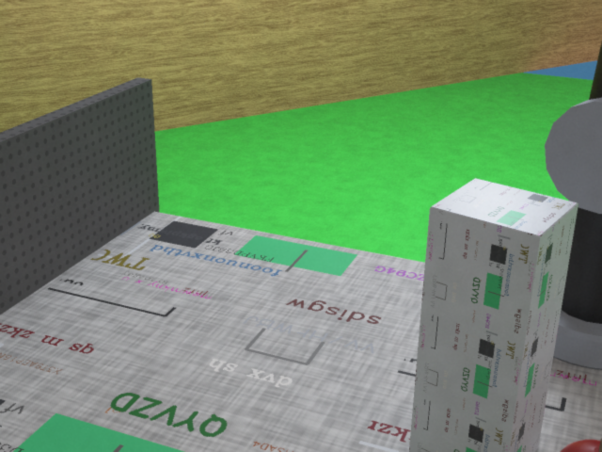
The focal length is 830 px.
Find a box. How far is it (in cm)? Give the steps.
Location: (489, 318)
Endpoints: (421, 311), (556, 333)
Size in pixels = sqrt((556 - 421)^2 + (333 - 311)^2) = 137 px
Actual size: about 10.1 cm
Depth = focal length * actual size / size in pixels = 830 * 10.1 / 137 = 61.2 cm
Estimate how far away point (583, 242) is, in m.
0.740
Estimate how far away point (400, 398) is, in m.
0.708
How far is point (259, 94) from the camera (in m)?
3.931
